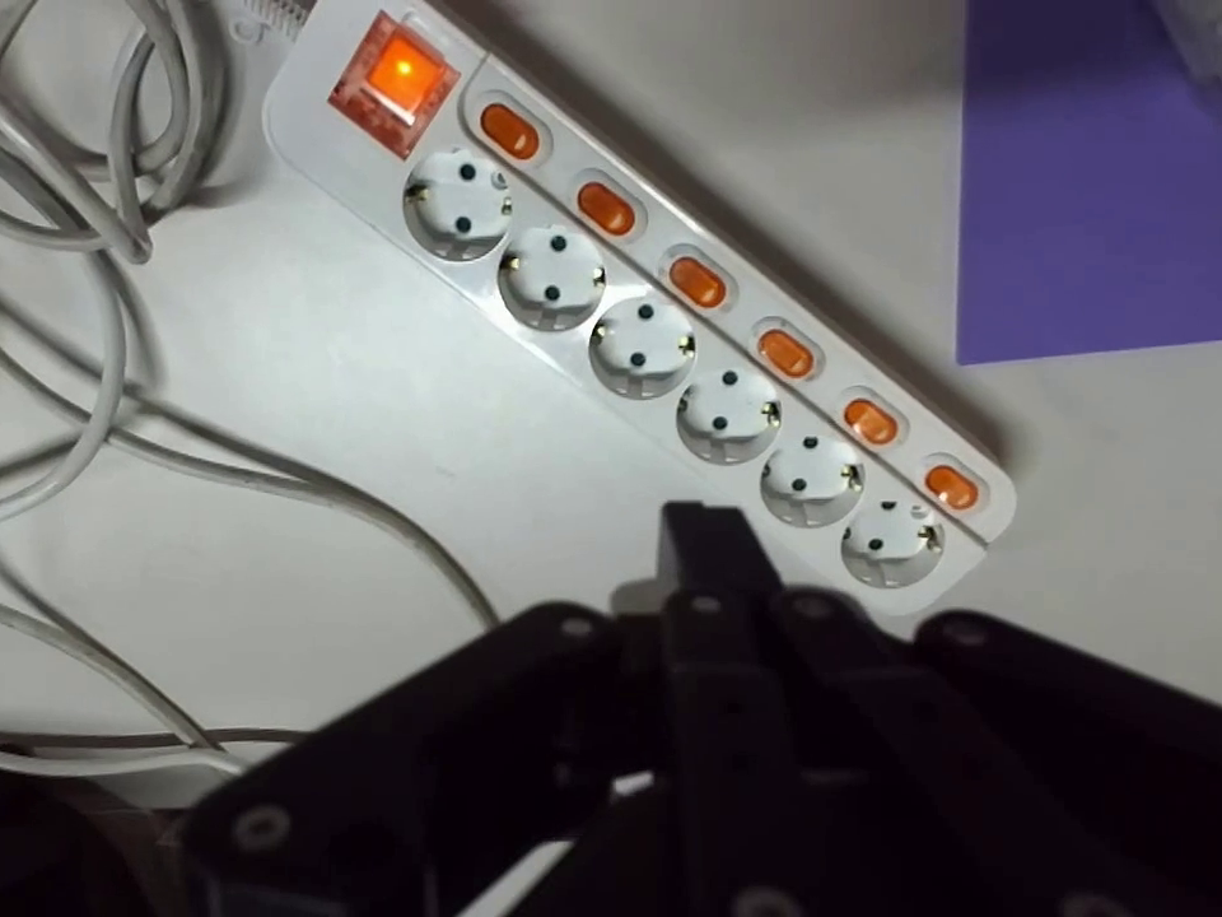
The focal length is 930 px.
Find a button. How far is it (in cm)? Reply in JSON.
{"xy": [514, 135], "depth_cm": 32.0}
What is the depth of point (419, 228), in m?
0.346
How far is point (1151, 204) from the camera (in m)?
0.342
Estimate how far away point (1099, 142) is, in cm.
33.5
